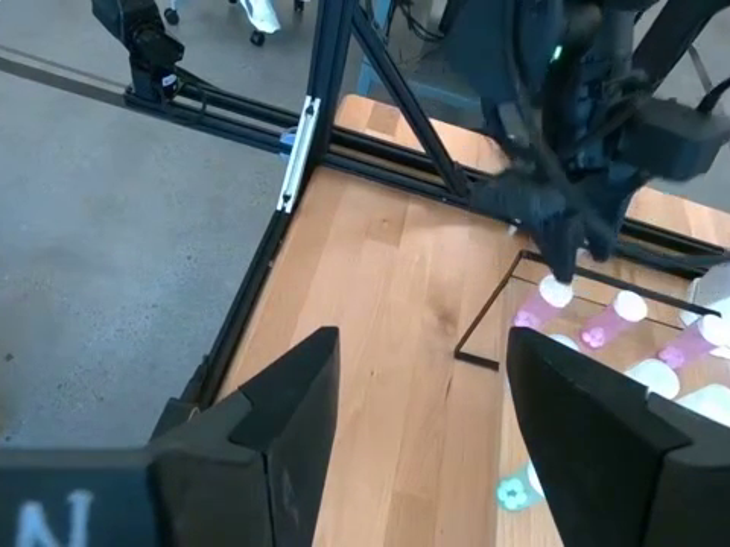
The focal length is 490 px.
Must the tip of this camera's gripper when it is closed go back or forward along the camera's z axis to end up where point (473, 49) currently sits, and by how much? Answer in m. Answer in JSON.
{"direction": "forward", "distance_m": 0.168}

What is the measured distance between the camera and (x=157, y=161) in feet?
5.768

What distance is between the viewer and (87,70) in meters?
1.985

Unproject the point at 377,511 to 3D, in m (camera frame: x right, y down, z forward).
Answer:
(0.012, 0.224, 0.464)

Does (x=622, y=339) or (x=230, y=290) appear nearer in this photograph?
(x=622, y=339)

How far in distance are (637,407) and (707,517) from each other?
0.062ft

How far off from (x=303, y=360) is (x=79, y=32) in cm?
261.0

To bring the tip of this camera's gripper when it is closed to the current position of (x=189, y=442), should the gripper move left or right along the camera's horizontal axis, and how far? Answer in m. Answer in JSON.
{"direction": "left", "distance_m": 0.033}

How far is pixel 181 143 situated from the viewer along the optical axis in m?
1.838

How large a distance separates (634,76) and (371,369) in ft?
1.218

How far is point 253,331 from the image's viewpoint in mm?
549

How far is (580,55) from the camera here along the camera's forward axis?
0.303 metres

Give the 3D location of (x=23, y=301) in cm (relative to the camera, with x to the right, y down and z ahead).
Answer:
(-94.6, 7.8, 136.1)

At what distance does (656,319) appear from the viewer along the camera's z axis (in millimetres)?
479

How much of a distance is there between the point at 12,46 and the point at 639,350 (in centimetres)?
248.7

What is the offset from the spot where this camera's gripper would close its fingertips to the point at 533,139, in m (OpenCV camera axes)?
(0.092, -0.101, 0.192)

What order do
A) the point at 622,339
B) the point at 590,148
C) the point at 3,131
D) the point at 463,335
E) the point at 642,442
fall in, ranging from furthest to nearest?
the point at 3,131, the point at 463,335, the point at 622,339, the point at 590,148, the point at 642,442

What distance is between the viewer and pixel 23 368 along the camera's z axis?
49.55 inches

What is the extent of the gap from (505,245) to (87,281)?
124.8cm

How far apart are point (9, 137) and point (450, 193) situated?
67.47 inches

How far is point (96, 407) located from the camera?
48.60 inches

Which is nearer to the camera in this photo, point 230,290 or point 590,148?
point 590,148

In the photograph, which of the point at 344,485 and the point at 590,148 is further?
the point at 344,485

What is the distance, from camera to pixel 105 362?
4.280 feet

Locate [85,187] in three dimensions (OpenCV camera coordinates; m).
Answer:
(-0.927, -0.285, 1.635)

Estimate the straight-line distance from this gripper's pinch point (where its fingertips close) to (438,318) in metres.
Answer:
0.507

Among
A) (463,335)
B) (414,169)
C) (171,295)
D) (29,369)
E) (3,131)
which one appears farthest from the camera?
(3,131)
